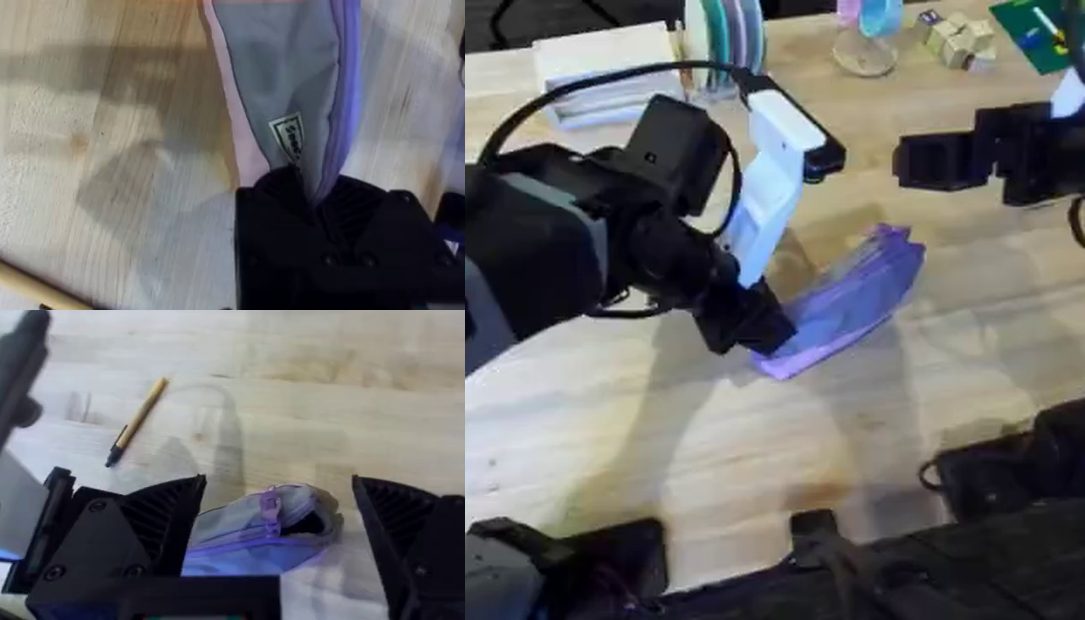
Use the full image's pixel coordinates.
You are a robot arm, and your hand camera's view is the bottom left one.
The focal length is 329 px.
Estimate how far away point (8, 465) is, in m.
0.224
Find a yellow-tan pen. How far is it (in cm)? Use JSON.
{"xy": [138, 421], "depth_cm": 45.5}
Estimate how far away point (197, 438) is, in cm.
42.5
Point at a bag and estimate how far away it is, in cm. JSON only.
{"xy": [253, 535], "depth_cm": 28.6}
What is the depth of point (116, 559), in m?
0.112
